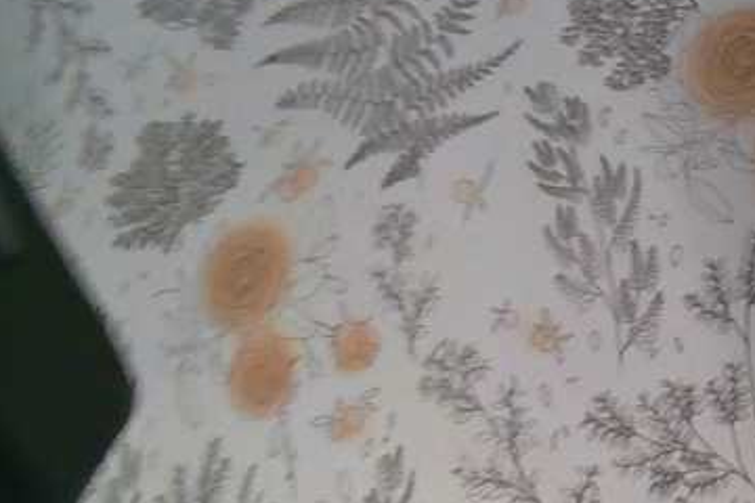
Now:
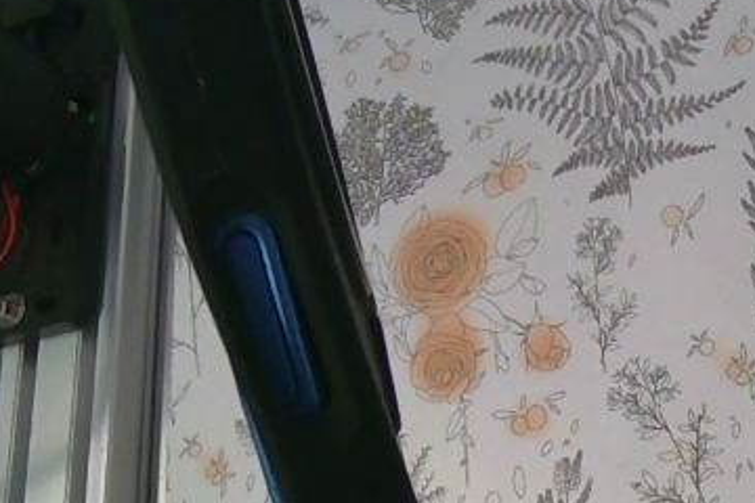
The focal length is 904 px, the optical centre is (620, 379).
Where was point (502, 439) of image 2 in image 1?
[323, 446]
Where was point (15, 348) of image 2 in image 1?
out of view
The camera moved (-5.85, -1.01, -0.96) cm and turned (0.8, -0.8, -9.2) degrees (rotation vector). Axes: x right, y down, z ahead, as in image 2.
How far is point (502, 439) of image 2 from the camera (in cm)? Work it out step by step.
Same point in image 1: (323, 446)
Lens distortion: small
Corrected for the turn = (323, 446) rotated by (-0.8, 0.8, 9.2) degrees = (329, 411)
Shift in x = 329 - 502 = -173 px
Pixels from centre = 329 - 620 = -291 px
Depth = (focal length * move right - pixels from centre * move ahead) / shift = (904 * (-5.85) - (-291) * (-0.96)) / (-173) = (-5288.4 - 279.36) / (-173) = -5567.76 / (-173) = 32.2 cm
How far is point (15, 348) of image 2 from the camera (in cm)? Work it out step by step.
Same point in image 1: out of view, so can't triangulate
Depth by eye ≈ 38.4 cm
